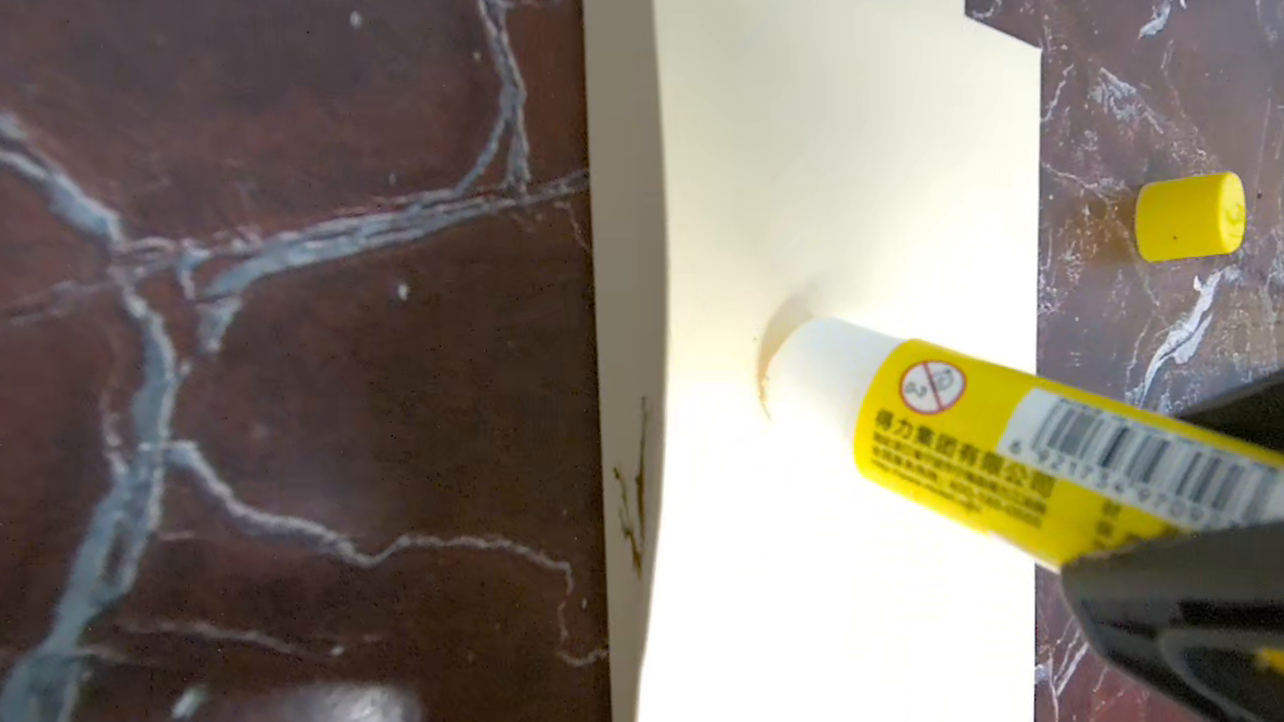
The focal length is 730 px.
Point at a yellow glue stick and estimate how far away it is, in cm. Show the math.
Pixel: (1075, 474)
Endpoints: (1047, 566), (1100, 396)
Apparent size = √((1100 - 1047)² + (566 - 396)²) = 178 px
Physical size ≈ 2.4 cm
Depth = focal length · physical size / apparent size = 730 · 2.4 / 178 = 9.8 cm
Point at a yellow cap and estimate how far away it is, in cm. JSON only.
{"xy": [1189, 213], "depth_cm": 24.1}
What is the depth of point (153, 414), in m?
0.083
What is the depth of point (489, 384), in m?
0.108
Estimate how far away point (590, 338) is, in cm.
11.8
